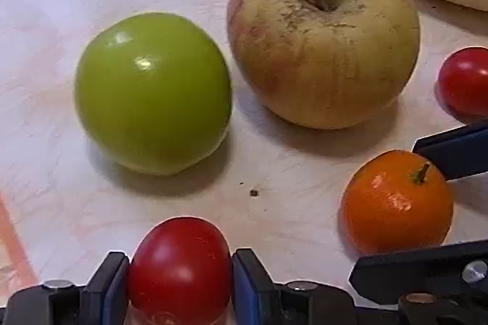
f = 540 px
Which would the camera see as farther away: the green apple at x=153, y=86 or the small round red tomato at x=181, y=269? the green apple
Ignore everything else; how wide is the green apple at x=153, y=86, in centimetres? 5 centimetres
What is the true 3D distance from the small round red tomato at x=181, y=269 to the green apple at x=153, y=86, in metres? 0.06 metres
